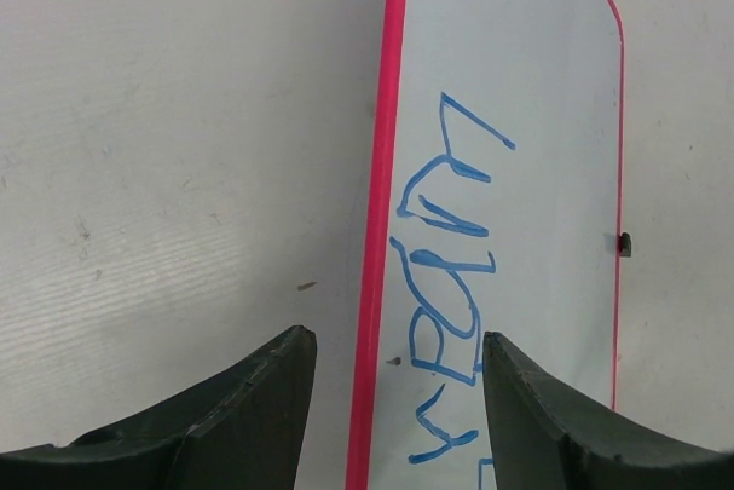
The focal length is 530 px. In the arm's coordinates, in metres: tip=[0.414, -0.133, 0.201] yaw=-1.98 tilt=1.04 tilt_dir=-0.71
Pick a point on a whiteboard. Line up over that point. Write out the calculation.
Whiteboard: pixel (492, 226)
Spot straight below the gripper: (370, 339)
Gap right in the picture ~ 0.071 m
Gap up in the picture ~ 0.048 m
Picture right, in the arm's axes = (cos(yaw), sin(yaw)) = (cos(-1.98), sin(-1.98)) = (-0.398, -0.917)
Picture up, in the arm's axes = (-sin(yaw), cos(yaw)) = (0.917, -0.398)
Move = gap right * picture right + gap up * picture up = 0.071 * (-0.398, -0.917) + 0.048 * (0.917, -0.398) = (0.016, -0.084) m
Target = tip + move = (0.414, -0.133) + (0.016, -0.084) = (0.430, -0.217) m
Length of the move = sqrt(0.016**2 + (-0.084)**2) = 0.086 m
Lined up before the move (within 0.02 m)? 0.086 >= 0.02, so no
